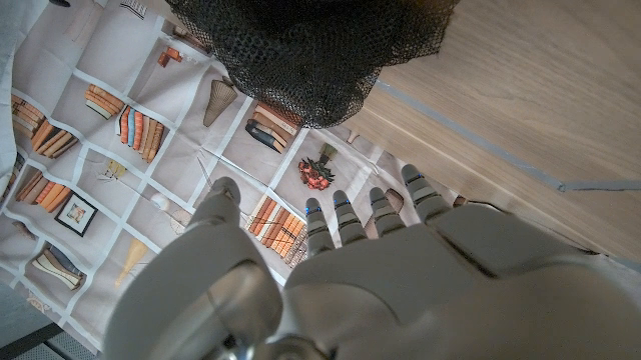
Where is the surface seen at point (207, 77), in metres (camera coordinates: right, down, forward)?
(-0.297, -0.275, 0.615)

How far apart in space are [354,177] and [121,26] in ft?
2.489

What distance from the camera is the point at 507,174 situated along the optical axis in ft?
1.073

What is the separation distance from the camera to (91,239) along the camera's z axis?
651 millimetres

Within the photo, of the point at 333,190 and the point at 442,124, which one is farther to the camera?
the point at 333,190

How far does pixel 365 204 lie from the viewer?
0.560 meters

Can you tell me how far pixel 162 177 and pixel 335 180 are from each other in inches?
19.04

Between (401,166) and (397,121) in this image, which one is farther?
(401,166)

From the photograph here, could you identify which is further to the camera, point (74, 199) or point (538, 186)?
point (74, 199)

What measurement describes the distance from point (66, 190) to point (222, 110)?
53.3cm

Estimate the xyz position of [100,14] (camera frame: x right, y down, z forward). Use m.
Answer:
(-0.636, -0.467, 0.660)

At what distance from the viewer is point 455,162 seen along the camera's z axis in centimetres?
39.0

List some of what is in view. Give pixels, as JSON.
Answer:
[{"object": "netting", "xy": [310, 50]}]

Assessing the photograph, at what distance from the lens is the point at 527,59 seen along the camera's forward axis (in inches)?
6.37

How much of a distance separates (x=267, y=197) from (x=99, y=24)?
668 millimetres

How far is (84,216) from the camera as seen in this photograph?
2.155 feet

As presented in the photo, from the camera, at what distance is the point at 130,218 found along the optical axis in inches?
25.06

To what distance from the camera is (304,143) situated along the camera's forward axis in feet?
1.914
